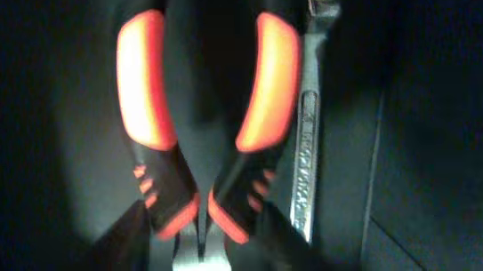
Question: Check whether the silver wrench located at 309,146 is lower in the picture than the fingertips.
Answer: No

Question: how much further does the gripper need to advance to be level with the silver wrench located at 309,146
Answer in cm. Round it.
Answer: 3 cm

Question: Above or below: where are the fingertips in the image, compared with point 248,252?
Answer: Above

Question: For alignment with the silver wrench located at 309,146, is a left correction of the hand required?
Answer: No

